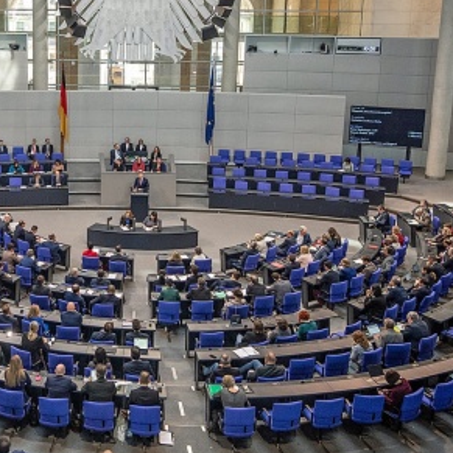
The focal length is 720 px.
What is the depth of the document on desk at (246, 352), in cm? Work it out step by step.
Edges: (234, 353), (257, 351)
True size: about 35.2 cm
Size in pixels = sqrt((257 - 234)^2 + (353 - 351)^2) = 23 px
Depth = focal length * true size / size in pixels = 720 * 35.2 / 23 = 1101.9 cm
